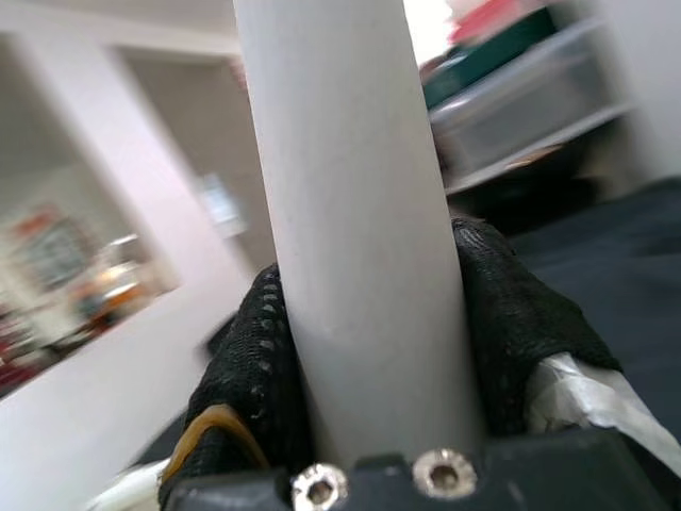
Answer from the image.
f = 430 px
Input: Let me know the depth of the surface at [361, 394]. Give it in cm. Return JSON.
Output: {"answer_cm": 6.7}
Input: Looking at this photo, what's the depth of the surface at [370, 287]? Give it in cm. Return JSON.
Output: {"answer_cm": 6.5}
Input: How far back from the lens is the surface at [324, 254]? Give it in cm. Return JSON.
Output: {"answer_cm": 6.7}
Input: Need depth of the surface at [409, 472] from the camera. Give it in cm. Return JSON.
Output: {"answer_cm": 5.9}
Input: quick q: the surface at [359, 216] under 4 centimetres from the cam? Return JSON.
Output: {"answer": false}
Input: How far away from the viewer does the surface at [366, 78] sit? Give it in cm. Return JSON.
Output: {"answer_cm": 6.5}
